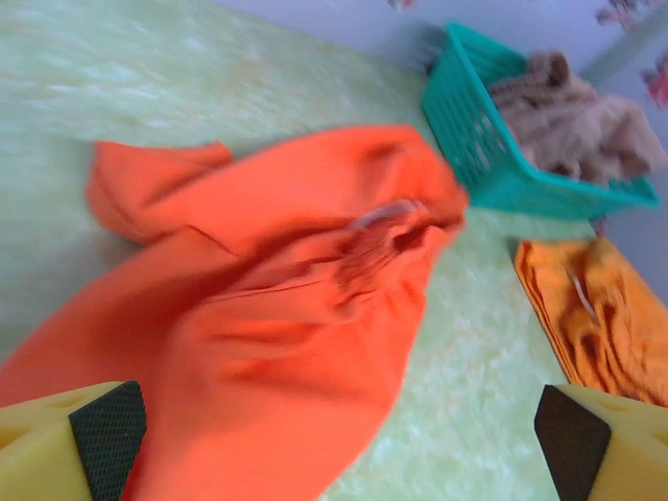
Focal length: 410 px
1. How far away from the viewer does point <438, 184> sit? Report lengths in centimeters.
44.5 cm
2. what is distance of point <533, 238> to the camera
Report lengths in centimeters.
57.2 cm
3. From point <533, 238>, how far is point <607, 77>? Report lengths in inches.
15.8 in
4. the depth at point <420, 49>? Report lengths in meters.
0.614 m
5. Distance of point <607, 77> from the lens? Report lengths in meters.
0.734 m
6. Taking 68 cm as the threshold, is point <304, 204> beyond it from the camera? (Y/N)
N
